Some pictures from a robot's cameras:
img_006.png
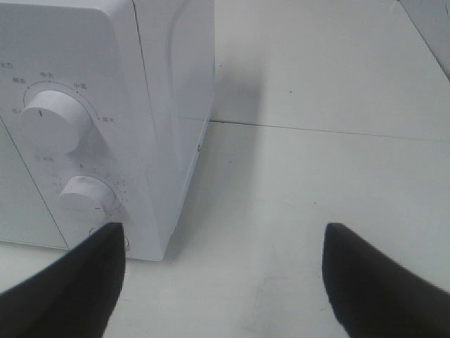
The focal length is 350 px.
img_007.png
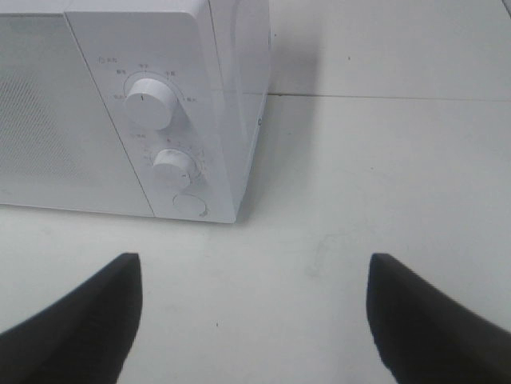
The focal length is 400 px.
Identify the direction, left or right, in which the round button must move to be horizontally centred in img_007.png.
Right
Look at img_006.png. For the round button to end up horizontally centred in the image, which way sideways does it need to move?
Right
